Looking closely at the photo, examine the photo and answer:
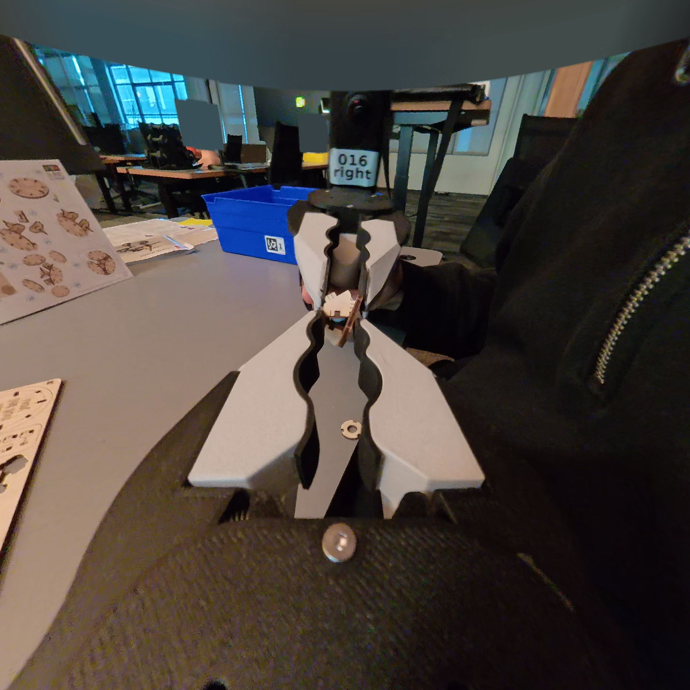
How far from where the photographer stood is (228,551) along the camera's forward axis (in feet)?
0.160

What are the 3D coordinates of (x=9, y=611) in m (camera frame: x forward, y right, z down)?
(0.135, -0.156, 0.124)

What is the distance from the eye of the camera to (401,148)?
5.004 feet

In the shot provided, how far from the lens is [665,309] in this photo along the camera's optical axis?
117 millimetres

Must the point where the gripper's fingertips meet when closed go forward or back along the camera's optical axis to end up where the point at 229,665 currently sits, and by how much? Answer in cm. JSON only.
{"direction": "back", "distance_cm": 11.5}

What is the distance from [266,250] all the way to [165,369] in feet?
1.079

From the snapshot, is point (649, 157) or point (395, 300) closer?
point (649, 157)

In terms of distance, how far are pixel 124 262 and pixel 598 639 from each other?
65.5 cm

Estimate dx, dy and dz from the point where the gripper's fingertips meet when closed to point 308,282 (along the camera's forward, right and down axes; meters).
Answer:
(0.009, -0.020, -0.020)

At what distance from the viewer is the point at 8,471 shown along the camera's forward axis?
191 millimetres

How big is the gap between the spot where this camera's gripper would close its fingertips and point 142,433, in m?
0.186

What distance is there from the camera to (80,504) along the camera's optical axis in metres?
0.175

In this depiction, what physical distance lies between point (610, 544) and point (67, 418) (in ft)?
1.126

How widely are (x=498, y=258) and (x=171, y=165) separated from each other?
2728 mm

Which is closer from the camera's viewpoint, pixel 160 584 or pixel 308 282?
pixel 160 584

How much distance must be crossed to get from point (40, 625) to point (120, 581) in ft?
0.514

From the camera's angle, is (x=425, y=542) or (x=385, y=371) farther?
(x=385, y=371)

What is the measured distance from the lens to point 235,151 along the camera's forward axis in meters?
4.638

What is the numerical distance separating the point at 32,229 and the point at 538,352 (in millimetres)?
573

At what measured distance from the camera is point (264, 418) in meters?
0.079

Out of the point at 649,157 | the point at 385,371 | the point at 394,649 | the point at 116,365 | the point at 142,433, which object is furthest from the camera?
the point at 116,365

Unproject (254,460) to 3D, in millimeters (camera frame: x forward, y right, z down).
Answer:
(67, -21, 27)

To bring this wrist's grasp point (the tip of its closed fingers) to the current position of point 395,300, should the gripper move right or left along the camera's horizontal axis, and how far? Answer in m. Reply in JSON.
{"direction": "right", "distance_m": 0.055}

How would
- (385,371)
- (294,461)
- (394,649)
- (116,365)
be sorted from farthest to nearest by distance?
(116,365)
(385,371)
(294,461)
(394,649)

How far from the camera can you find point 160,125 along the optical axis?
206.6 cm

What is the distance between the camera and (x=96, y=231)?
43.0 centimetres

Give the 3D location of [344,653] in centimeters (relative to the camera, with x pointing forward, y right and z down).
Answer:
(3.9, 0.0, 4.2)
